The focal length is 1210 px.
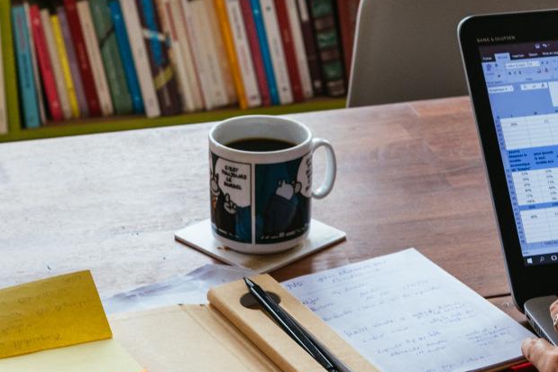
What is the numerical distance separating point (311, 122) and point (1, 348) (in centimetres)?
66

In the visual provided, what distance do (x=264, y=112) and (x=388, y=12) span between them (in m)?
0.96

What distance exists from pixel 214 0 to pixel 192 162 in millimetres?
1239

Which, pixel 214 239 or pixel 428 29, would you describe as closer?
pixel 214 239

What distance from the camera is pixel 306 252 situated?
1.21 metres

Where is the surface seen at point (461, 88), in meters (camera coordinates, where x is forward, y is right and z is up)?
(1.87, 0.28, 0.15)

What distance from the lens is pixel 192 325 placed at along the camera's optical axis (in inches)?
41.6

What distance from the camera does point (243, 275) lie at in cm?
117

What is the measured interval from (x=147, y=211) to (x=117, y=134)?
22 cm

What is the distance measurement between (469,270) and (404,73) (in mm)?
710

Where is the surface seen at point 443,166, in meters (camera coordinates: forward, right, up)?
(1.42, 0.19, 0.02)

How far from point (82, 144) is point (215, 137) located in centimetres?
33

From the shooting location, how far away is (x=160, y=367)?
0.98m

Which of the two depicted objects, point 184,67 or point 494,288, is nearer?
point 494,288

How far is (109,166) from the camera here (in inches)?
55.9

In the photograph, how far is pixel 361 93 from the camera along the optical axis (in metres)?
1.83

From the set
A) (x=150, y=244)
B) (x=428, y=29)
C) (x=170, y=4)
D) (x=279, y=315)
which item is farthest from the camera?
(x=170, y=4)

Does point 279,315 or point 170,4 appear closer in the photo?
point 279,315

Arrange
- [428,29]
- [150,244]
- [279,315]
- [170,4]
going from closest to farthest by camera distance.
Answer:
[279,315] → [150,244] → [428,29] → [170,4]

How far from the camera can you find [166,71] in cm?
263

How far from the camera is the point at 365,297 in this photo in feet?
3.64

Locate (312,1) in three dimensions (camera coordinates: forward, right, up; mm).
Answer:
(2670, 73, 400)

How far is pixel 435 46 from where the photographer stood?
1840 millimetres
